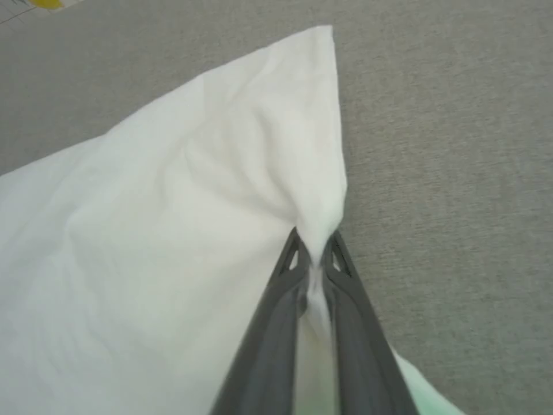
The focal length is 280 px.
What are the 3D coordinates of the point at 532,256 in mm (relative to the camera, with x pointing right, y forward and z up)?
(110, 110, -21)

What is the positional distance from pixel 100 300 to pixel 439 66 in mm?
228

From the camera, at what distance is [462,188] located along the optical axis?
0.421 feet

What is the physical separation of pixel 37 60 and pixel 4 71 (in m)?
0.043

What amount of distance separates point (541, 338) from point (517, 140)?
0.089 m

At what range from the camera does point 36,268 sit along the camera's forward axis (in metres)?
0.177

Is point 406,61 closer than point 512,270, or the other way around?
point 512,270

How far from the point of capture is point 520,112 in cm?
12.7

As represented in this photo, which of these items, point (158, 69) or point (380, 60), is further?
point (158, 69)

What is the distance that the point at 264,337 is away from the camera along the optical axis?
6.1 cm

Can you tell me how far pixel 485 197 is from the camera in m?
0.124

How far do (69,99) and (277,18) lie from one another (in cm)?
16.2

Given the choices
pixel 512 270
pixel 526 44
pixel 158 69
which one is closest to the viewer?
pixel 512 270

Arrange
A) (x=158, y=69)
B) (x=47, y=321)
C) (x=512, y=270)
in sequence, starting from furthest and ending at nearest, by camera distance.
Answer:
(x=158, y=69)
(x=47, y=321)
(x=512, y=270)

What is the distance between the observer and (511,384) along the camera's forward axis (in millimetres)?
101

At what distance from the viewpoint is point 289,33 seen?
177mm

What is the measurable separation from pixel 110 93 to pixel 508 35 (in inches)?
9.91

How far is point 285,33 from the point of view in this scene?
0.584 ft

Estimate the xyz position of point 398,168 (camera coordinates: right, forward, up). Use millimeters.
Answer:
(63, 141, 20)

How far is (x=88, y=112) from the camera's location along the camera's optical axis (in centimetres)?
20.3

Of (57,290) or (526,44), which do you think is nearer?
(526,44)

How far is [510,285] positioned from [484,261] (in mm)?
13

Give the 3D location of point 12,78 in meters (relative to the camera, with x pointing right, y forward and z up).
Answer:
(-0.234, 0.259, 0.114)
